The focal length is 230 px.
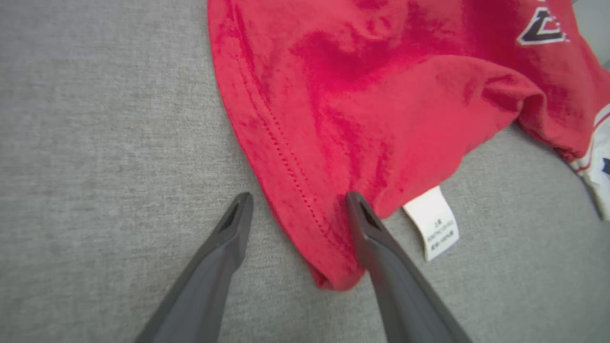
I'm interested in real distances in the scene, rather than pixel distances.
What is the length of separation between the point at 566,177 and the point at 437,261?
154 mm

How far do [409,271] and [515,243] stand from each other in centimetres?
11.6

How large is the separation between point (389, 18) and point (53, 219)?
0.169 metres

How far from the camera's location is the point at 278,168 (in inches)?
3.88

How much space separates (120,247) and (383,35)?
0.147 metres

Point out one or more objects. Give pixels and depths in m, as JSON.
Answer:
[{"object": "white care label", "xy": [433, 222], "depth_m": 0.114}]

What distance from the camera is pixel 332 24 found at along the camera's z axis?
0.112m

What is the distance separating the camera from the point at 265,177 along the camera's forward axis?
0.320 feet

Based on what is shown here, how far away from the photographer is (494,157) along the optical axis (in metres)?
0.149

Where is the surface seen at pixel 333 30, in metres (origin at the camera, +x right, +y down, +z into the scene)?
(0.014, -0.064, 0.112)

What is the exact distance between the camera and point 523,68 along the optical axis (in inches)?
6.14

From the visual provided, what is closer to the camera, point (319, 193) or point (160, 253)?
point (160, 253)

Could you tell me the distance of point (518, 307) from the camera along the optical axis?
117 millimetres

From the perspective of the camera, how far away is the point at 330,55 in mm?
115

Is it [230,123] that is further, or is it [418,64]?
[418,64]

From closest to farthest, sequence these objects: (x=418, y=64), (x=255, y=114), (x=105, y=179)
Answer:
(x=105, y=179)
(x=255, y=114)
(x=418, y=64)

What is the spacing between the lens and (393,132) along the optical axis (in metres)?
0.110

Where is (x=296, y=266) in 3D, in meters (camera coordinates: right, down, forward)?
(-0.003, 0.043, 0.096)
